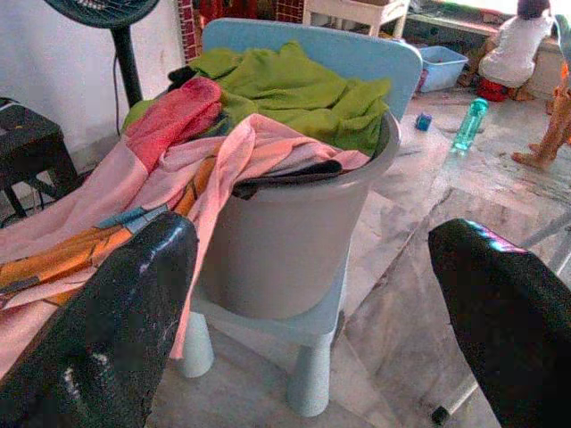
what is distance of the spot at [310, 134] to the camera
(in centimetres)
Estimated at 41.6 centimetres.
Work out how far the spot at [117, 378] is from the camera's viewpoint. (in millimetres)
61 millimetres, roughly.
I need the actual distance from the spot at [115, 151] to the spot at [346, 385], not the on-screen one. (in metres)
Best guess: 0.672 metres.
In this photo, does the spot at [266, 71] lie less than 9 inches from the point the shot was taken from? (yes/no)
no
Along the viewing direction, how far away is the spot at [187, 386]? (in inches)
The depth is 28.9 inches.
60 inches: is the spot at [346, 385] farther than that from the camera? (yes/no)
no
